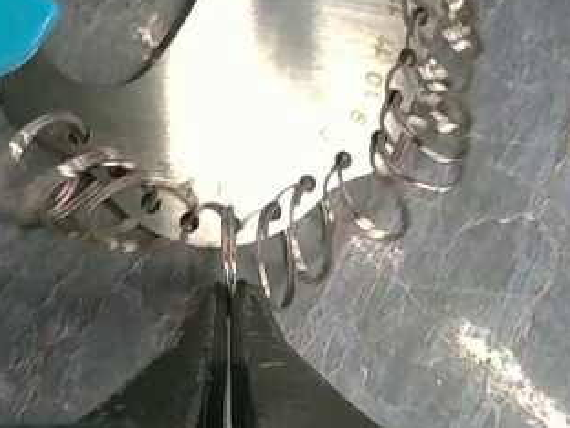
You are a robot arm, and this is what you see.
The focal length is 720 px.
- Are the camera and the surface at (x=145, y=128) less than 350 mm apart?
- Yes
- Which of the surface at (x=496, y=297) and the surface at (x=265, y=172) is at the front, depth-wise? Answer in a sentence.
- I'd say the surface at (x=265, y=172).
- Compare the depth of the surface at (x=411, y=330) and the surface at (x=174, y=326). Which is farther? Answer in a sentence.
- The surface at (x=411, y=330) is deeper.
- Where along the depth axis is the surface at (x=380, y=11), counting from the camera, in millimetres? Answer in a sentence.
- That's 161 mm.
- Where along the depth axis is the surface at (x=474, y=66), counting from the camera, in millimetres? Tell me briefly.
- Estimated at 175 mm.
